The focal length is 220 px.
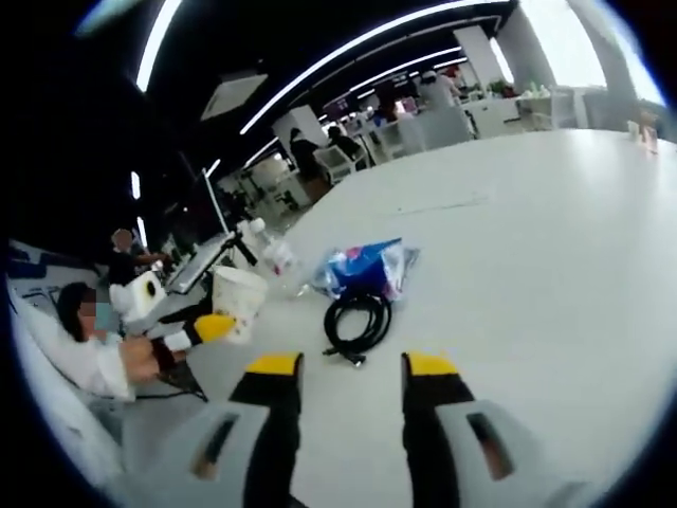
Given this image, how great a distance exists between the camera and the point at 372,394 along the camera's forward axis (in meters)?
0.219

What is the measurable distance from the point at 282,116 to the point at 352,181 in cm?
588.0

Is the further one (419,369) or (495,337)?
(495,337)

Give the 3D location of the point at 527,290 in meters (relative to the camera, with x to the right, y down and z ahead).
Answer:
(0.227, 0.043, 0.212)

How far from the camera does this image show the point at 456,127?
3.323 feet

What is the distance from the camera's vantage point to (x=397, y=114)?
216.1 cm

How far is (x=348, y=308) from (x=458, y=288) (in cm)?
17.6

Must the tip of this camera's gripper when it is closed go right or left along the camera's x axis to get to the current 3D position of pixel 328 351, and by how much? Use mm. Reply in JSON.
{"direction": "left", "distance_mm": 39}

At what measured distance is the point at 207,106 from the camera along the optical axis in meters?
2.134

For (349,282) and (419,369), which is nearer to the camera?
(419,369)

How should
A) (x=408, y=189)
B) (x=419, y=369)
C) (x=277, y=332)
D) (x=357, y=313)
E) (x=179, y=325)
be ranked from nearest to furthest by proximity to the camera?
(x=419, y=369), (x=179, y=325), (x=357, y=313), (x=277, y=332), (x=408, y=189)

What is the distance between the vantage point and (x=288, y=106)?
5.010 meters

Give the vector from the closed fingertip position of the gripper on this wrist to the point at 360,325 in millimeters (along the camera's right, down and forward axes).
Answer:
(6, 46, 189)

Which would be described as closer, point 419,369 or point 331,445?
point 419,369

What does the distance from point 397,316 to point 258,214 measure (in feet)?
20.026

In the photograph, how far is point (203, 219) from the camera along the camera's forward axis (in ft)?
2.278

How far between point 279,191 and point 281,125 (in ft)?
8.083

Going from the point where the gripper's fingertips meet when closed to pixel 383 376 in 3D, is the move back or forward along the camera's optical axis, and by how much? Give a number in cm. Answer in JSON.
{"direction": "forward", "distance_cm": 10.5}

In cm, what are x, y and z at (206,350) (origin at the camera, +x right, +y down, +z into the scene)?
(-37.0, 24.6, 45.3)

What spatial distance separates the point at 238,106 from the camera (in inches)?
110.36

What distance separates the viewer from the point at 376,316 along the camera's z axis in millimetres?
299

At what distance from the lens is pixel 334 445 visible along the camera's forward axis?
180mm

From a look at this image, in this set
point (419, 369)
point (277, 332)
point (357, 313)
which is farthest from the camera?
point (277, 332)

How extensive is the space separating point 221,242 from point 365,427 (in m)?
0.672

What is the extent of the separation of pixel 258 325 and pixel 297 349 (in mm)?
159

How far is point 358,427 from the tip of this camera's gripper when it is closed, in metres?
0.146

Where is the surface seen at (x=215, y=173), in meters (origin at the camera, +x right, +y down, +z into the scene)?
(-3.673, -2.303, 4.986)
